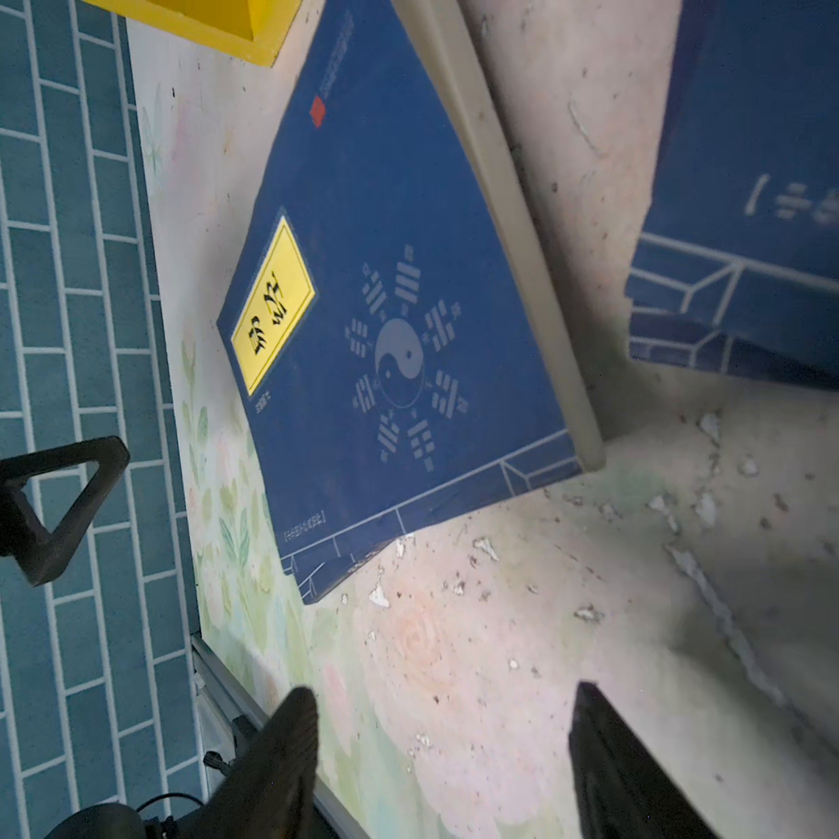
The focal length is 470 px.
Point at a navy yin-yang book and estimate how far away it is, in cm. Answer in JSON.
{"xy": [417, 406], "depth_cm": 13.4}
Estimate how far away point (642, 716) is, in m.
0.11
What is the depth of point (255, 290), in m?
0.21
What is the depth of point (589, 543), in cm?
11.9
